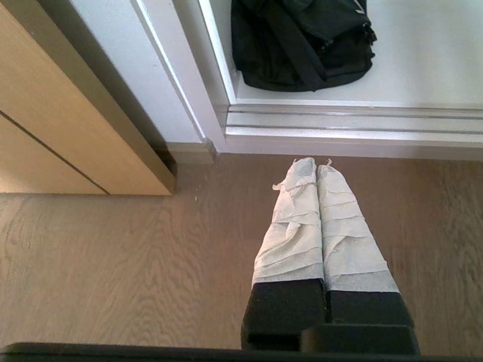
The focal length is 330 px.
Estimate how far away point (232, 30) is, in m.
0.716
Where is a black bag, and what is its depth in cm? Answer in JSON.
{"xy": [302, 39], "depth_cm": 70.8}
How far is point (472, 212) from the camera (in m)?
0.747
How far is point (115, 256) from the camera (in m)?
0.732
